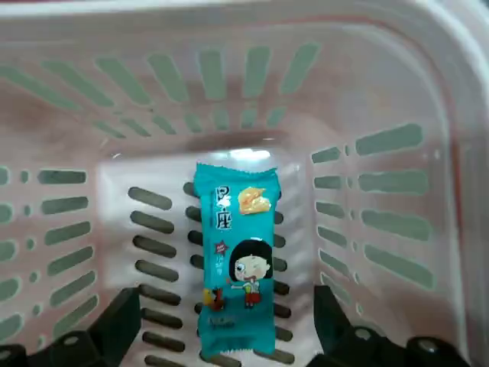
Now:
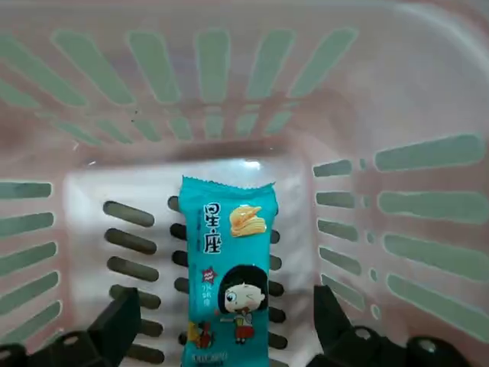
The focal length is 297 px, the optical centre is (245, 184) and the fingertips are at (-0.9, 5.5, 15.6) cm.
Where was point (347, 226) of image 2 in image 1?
[336, 205]
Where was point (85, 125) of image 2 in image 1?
[113, 122]
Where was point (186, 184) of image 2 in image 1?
[199, 170]
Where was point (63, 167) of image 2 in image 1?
[94, 157]
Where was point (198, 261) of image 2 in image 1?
[211, 235]
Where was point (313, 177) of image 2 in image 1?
[311, 164]
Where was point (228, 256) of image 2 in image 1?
[237, 232]
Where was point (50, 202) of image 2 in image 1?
[85, 188]
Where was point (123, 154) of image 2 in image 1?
[145, 146]
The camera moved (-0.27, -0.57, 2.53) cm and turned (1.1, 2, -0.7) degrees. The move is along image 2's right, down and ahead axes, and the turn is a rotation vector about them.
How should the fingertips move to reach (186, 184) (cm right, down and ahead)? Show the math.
Match in image 1: (199, 170)
Lens distortion: small
Corrected for the turn = (199, 170) rotated by (-1.1, -2, 0.7) degrees = (189, 175)
Parallax in y = 175 − 184 = -9 px, too small to triangulate
Depth ≈ 17.1 cm
Right of the camera = (x − centre x) × depth / focal length = (186 − 245) × 17.1 / 297 = -3.4 cm
Down from the camera = (y − centre y) × depth / focal length = (184 − 184) × 17.1 / 297 = 0.0 cm
From the fingertips = (right, down, depth) − fingertips = (-3.4, 0.0, 17.1) − (-0.9, 5.5, 15.6) = (-2.5, -5.5, 1.5) cm
Between the fingers? no
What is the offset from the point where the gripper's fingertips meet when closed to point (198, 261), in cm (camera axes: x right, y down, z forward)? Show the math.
Match in image 1: (211, 235)
Lens distortion: small
Corrected for the turn = (211, 235) rotated by (-1.1, -2, 0.7) degrees = (200, 241)
Parallax in y = 241 − 261 = -20 px
Pixels from centre = 241 − 184 = 57 px
Depth = (focal length × move down − pixels from centre × move ahead) / parallax = (297 × (-0.57) − 57 × 2.53) / (-20) = (-169.29 − 144.21) / (-20) = -313.5 / (-20) = 15.7 cm
Right of the camera = (x − centre x) × depth / focal length = (198 − 245) × 15.7 / 297 = -2.5 cm
Down from the camera = (y − centre y) × depth / focal length = (261 − 184) × 15.7 / 297 = 4.1 cm
From the fingertips = (right, down, depth) − fingertips = (-2.5, 4.1, 15.7) − (-0.9, 5.5, 15.6) = (-1.6, -1.4, 0.1) cm
Between the fingers? maybe
